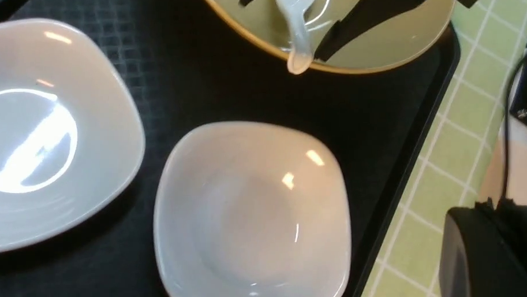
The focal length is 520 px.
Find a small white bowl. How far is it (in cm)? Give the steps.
Location: (251, 230)
Edges: (154, 218), (349, 218)
Span in the image = 349 - 154 = 195 px
Actual span ≈ 12.7 cm
Depth = focal length · actual span / span in the image = 520 · 12.7 / 195 = 33.9 cm
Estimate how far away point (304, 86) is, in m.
0.407
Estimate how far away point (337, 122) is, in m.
0.406
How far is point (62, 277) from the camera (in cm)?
30.0
